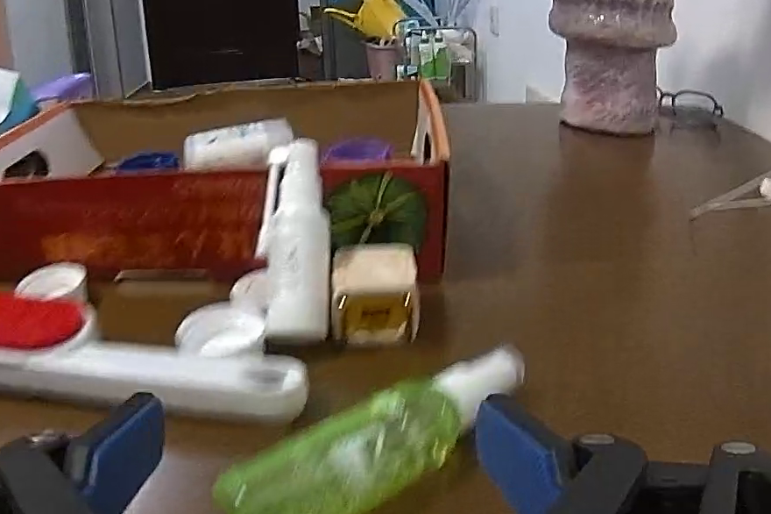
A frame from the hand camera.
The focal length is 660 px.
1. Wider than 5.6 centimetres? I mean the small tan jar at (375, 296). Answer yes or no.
No.
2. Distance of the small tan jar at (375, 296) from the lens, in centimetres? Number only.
29.8
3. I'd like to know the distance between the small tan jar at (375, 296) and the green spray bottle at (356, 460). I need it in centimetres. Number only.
10.8
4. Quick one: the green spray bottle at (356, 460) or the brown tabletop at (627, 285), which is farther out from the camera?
brown tabletop
